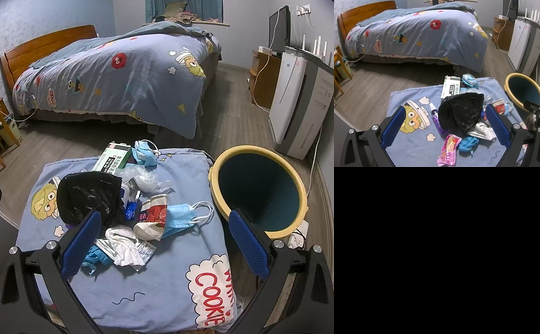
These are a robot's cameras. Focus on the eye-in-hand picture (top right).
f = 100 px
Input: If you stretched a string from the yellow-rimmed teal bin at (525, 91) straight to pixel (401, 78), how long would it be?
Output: 39.0 inches.
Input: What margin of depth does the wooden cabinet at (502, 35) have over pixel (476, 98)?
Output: 32.5 inches.
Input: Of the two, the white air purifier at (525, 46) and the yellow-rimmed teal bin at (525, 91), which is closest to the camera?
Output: The yellow-rimmed teal bin.
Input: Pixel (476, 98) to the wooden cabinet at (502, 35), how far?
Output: 55.4 inches.
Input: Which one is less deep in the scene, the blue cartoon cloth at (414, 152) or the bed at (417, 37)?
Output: The blue cartoon cloth.
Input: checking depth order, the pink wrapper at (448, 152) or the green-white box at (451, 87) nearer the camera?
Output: The pink wrapper.
